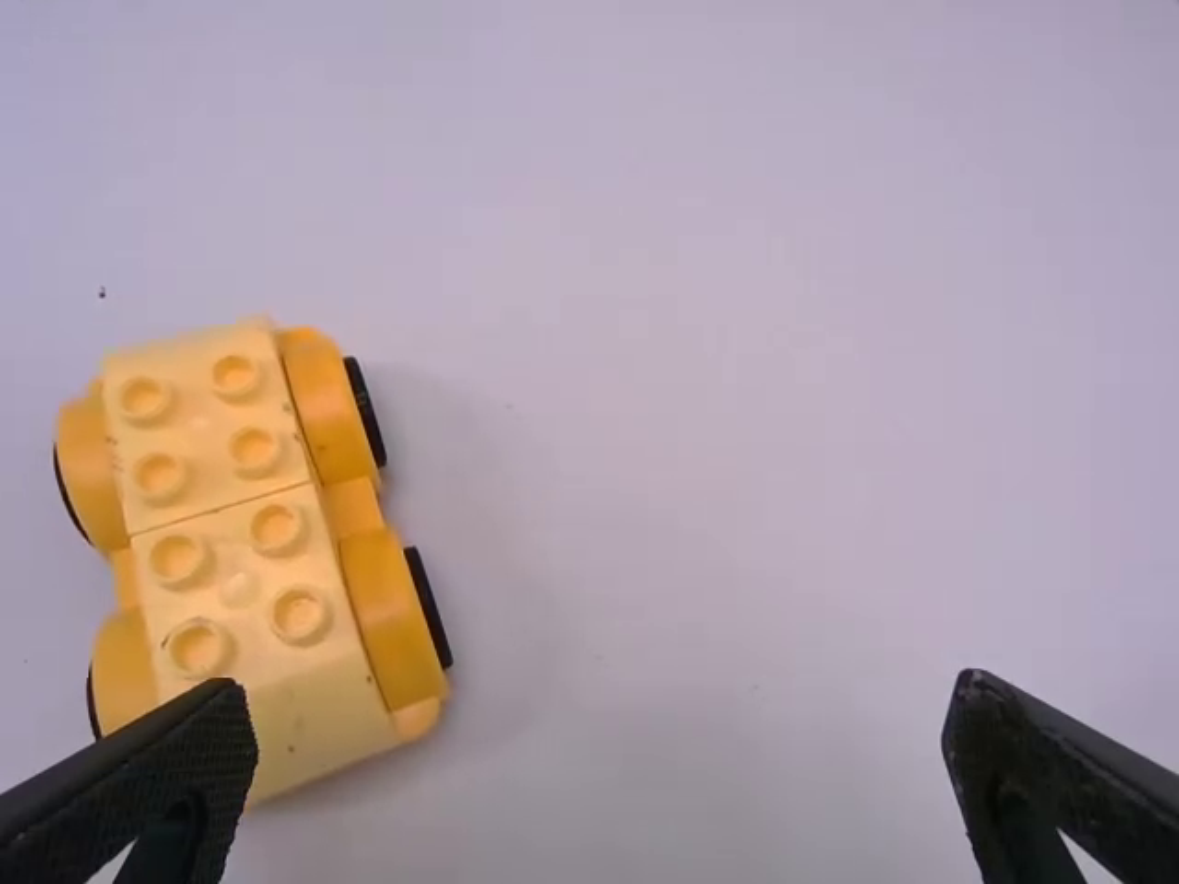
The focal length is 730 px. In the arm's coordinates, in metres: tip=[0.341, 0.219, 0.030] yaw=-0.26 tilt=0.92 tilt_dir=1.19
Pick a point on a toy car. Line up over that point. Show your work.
Toy car: pixel (385, 597)
Spot straight below the gripper: (546, 751)
Gap right in the image ≈ -0.034 m
Gap up in the image ≈ 0.023 m
Image right, in the arm's axes = (cos(yaw), sin(yaw)) = (cos(-0.26), sin(-0.26)) = (0.966, -0.257)
Image up, in the arm's axes = (-sin(yaw), cos(yaw)) = (0.257, 0.966)
Move = gap right × image right + gap up × image up = -0.034 × (0.966, -0.257) + 0.023 × (0.257, 0.966) = (-0.027, 0.031) m
Target = tip + move = (0.341, 0.219) + (-0.027, 0.031) = (0.314, 0.250) m
Length of the move = √((-0.027)² + 0.031²) = 0.041 m
Lined up before the move (within 0.02 m)? 0.041 ≥ 0.02, so no
